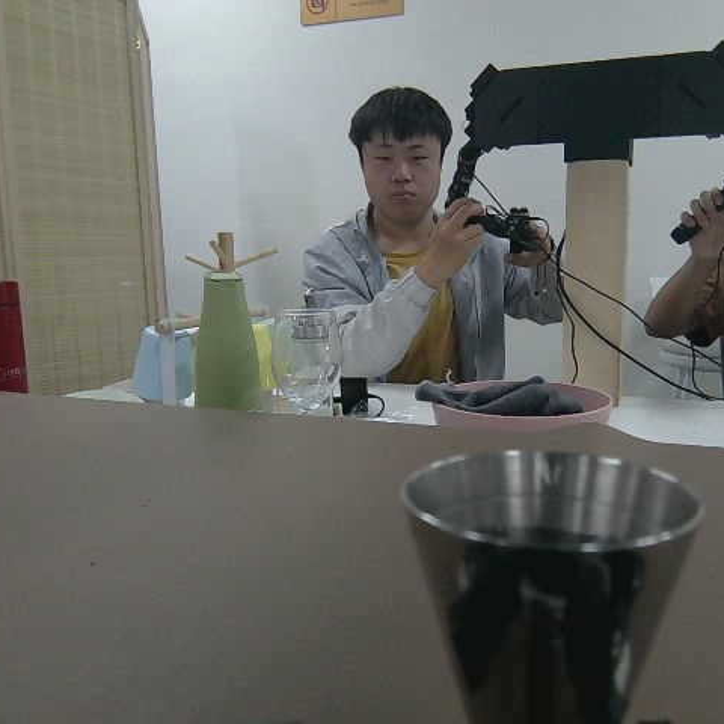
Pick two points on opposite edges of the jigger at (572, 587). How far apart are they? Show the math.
Physical size: about 3.5 cm
Edge pixels: (430, 587), (671, 587)
Size in the image = 671 - 430 = 241 px
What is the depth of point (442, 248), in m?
1.169
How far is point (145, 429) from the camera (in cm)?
61.9
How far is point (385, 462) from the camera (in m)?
0.516
